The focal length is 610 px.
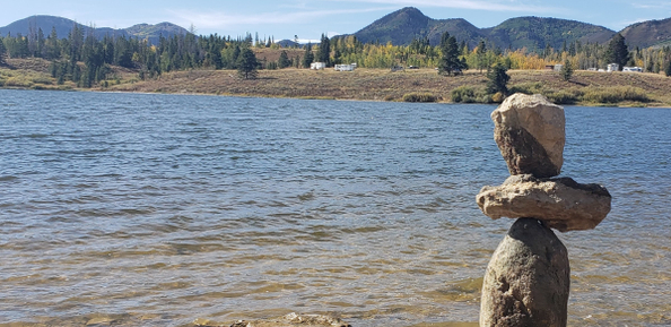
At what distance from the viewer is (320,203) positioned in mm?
20674

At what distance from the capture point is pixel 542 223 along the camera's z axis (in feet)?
18.8

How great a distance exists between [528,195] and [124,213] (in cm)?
1524

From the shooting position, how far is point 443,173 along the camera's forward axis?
96.1 feet

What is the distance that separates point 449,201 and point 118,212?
1064 cm

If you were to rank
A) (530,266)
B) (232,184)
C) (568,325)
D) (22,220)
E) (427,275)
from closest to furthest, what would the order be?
(530,266) → (568,325) → (427,275) → (22,220) → (232,184)

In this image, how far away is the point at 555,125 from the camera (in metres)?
5.55

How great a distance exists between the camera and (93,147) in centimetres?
3751

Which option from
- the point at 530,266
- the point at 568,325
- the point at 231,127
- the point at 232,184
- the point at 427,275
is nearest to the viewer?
the point at 530,266

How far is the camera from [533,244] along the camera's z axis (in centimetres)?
548

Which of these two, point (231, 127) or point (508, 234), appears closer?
point (508, 234)

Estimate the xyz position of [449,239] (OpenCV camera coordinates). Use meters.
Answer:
(2.98, 1.98, 15.63)

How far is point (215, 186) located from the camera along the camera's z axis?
78.2ft

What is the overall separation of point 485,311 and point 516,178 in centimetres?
134

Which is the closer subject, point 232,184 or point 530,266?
point 530,266

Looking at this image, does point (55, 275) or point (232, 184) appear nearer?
point (55, 275)

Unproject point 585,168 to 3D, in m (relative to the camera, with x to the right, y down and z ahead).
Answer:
(13.87, 0.25, 32.31)

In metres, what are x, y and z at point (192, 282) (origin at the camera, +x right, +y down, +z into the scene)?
(-2.69, 2.27, 12.02)

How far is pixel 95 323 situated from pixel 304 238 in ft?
21.4

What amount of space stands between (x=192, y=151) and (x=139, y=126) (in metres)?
22.2

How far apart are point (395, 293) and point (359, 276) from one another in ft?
4.30

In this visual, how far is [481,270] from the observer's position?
41.4 feet

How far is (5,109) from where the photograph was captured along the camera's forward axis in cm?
7898
